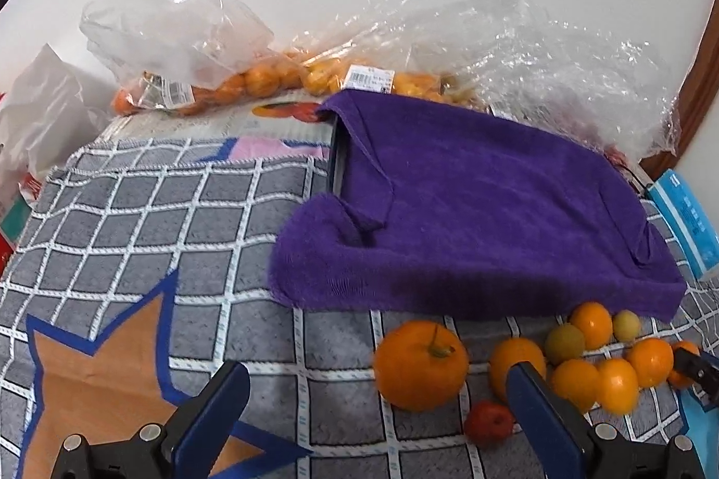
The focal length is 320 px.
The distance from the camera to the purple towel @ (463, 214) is 0.231 m.
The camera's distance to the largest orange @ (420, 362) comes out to 0.127 m.
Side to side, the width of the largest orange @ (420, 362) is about 0.042 m.
